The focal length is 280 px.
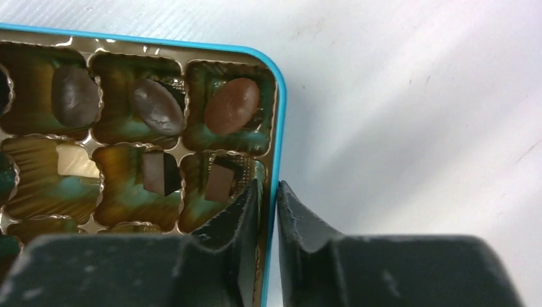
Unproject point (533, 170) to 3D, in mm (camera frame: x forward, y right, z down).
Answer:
(188, 181, 11)

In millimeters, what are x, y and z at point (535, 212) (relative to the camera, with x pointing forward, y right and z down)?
(194, 187, 41)

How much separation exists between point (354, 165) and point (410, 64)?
0.237 ft

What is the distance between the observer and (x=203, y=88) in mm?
145

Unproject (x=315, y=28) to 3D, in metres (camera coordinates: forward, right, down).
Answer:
(0.169, 0.028, -0.077)

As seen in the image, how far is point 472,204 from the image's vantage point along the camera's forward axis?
0.628 feet

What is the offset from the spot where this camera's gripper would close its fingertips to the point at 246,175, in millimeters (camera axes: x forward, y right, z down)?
(5, -11, -5)

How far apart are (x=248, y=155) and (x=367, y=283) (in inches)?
4.94

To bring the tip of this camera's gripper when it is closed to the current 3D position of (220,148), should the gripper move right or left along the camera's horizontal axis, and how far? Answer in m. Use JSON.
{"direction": "left", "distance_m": 0.025}

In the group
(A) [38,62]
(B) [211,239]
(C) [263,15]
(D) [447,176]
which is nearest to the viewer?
(B) [211,239]

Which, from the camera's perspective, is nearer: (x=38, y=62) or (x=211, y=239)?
(x=211, y=239)

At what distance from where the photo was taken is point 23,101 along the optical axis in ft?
0.453

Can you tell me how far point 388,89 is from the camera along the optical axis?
17.6cm

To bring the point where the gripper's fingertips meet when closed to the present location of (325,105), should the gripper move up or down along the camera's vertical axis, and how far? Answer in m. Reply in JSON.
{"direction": "up", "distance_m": 0.048}

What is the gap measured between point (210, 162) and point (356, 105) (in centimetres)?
9.9

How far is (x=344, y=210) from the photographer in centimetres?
19.0

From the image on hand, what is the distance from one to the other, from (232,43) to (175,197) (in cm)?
9.8

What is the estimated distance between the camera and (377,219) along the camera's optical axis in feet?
0.629

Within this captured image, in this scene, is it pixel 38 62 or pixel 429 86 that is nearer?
pixel 38 62

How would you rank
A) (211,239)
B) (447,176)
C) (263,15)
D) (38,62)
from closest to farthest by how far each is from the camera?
(211,239) → (38,62) → (263,15) → (447,176)

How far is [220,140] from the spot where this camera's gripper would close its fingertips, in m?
0.036

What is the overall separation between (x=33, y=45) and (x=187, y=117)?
0.076 meters

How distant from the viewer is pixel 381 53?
17.2 cm

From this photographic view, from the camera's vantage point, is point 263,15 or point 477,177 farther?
point 477,177

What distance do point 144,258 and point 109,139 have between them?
5.43 inches

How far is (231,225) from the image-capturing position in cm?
8.6

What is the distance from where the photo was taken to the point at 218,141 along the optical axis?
0.153m
